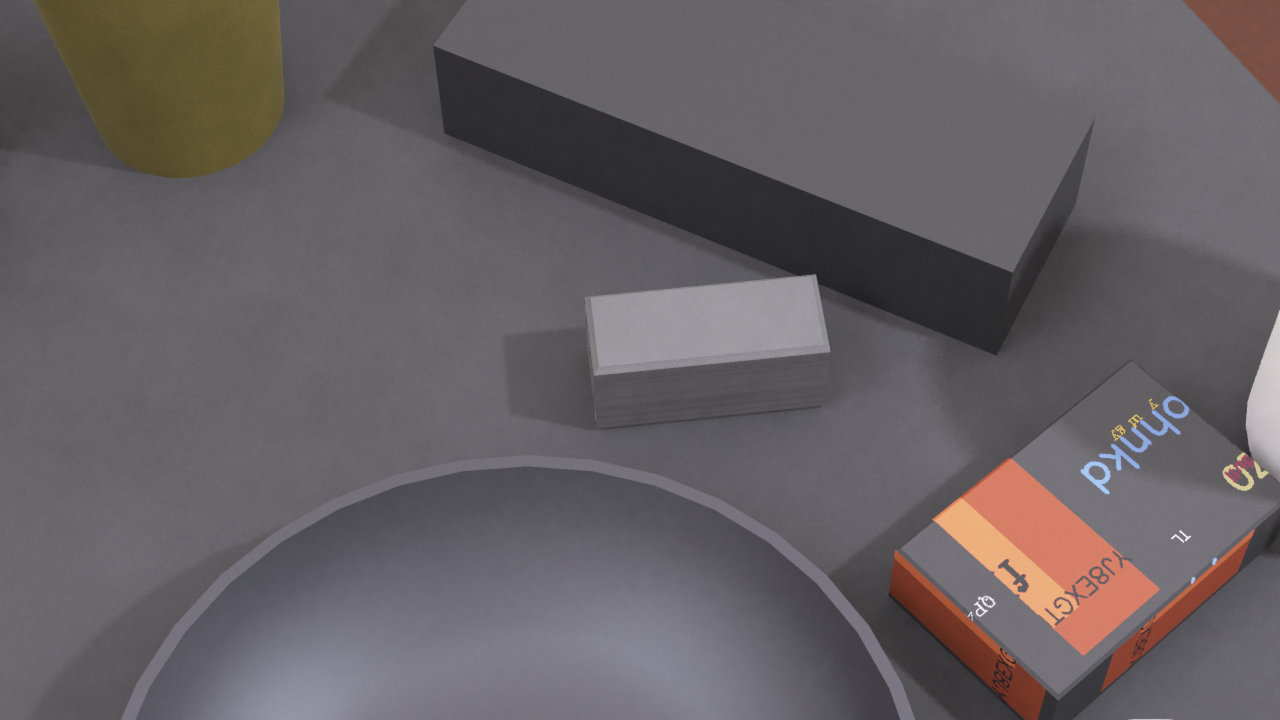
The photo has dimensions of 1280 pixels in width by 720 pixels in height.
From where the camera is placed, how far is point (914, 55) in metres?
0.602

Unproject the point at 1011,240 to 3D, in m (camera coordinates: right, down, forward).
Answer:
(0.089, -0.029, 0.569)

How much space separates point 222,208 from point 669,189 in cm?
11.8

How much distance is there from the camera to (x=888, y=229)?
574 millimetres

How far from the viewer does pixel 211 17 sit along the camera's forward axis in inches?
22.69

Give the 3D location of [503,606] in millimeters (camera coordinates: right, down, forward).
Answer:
(-31, 56, 543)

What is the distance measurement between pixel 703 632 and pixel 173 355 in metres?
0.158

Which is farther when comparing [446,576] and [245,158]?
[245,158]

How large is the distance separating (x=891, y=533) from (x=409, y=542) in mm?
115

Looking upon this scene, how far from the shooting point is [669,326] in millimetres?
567

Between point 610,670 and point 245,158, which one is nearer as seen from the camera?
point 610,670

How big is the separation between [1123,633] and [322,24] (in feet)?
0.926

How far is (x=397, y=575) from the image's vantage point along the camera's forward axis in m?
0.540

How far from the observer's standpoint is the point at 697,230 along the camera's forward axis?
0.614 metres

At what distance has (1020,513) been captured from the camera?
0.540 metres

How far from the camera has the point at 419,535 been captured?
0.540 metres

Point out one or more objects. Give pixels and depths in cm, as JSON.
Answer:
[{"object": "box", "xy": [1087, 546], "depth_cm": 53.5}]
